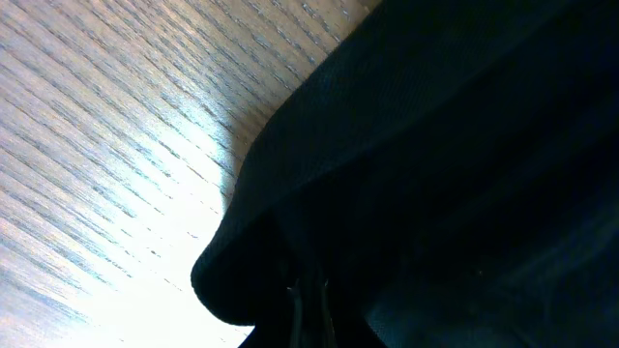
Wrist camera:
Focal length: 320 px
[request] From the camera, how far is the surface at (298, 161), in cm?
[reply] 8.2 cm
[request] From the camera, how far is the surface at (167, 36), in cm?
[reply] 7.6 cm
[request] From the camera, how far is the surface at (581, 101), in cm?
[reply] 8.1 cm
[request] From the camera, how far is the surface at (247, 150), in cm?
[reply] 8.6 cm
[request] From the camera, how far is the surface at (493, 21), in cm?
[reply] 7.3 cm
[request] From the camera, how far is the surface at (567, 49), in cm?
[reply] 7.6 cm
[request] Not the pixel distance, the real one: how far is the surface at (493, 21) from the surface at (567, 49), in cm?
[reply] 2.1 cm
